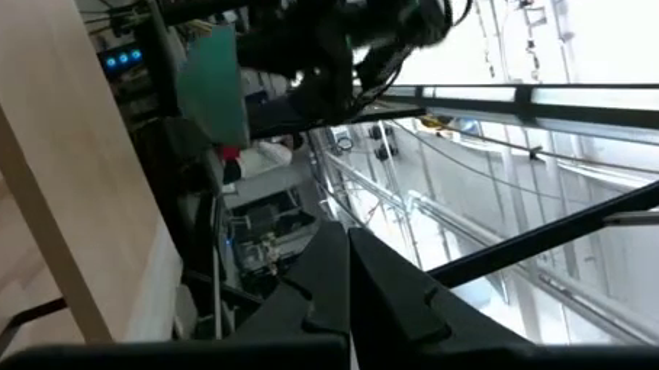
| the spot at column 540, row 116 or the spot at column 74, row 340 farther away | The spot at column 540, row 116 |
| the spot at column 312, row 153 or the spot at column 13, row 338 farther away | The spot at column 312, row 153 |
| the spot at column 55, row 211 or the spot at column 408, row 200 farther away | The spot at column 408, row 200 |
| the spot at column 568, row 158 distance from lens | 279 centimeters |
